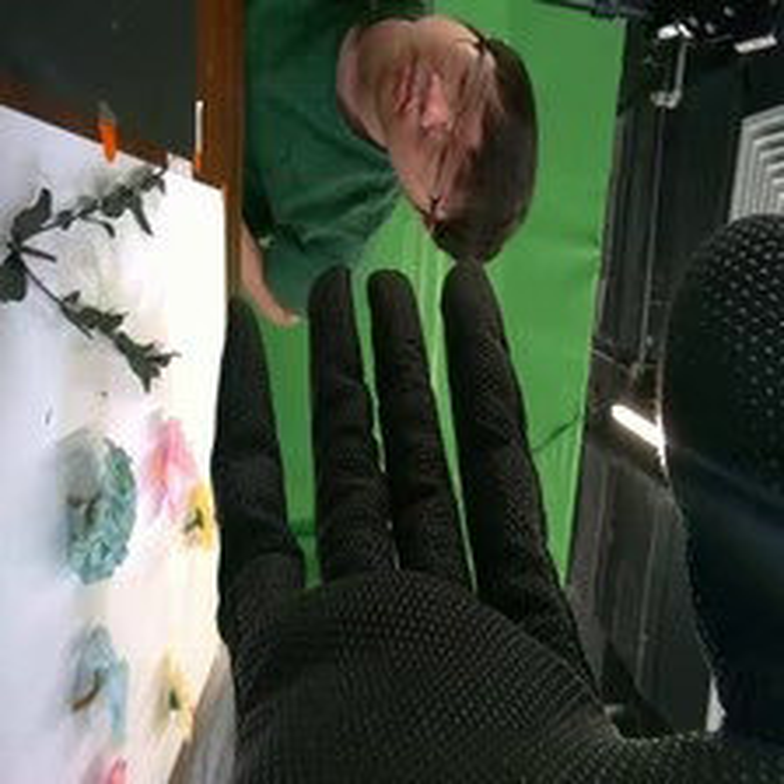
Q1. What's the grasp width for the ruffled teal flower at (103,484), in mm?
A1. about 36 mm

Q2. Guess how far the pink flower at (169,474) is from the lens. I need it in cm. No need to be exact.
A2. about 30 cm

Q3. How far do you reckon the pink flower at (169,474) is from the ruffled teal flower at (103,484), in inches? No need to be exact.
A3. about 3 in

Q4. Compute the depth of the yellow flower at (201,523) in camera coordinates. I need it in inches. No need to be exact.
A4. about 15 in

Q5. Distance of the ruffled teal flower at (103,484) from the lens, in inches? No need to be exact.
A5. about 9 in

